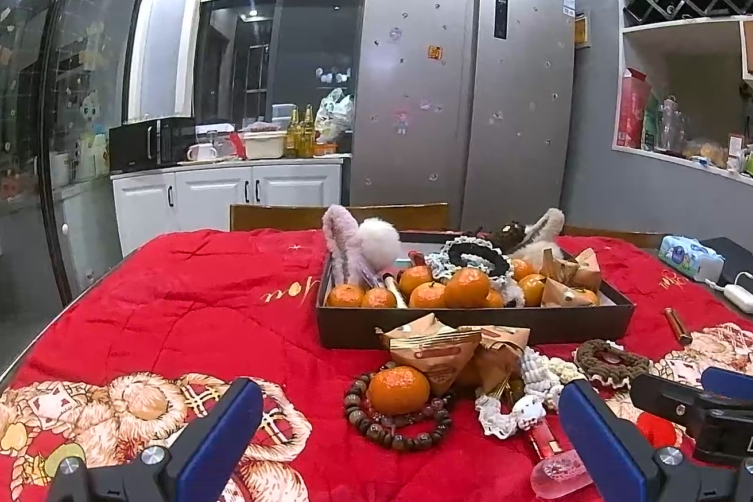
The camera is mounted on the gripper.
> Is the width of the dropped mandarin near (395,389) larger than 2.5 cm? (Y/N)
Y
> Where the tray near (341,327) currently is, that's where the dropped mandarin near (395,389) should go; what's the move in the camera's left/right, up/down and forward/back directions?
left 4.7 cm, up 2.9 cm, forward 7.0 cm
